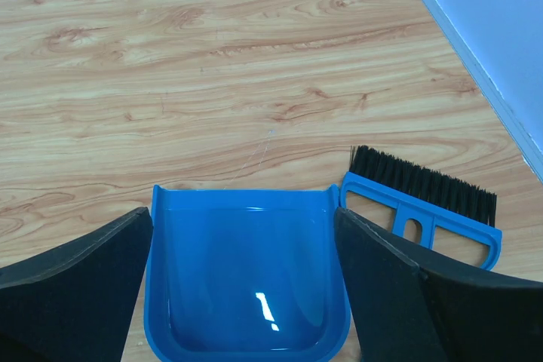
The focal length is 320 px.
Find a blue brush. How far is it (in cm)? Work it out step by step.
Pixel: (431, 197)
Endpoints: (345, 177), (501, 234)
Size in pixels = sqrt((501 - 345)^2 + (234 - 177)^2) = 166 px
Actual size: about 10.7 cm
Depth = focal length * actual size / size in pixels = 320 * 10.7 / 166 = 20.6 cm
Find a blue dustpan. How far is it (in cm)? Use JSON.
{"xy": [247, 303], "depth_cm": 19.9}
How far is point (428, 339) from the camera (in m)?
0.073
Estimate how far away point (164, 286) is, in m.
0.199
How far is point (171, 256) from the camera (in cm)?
21.0
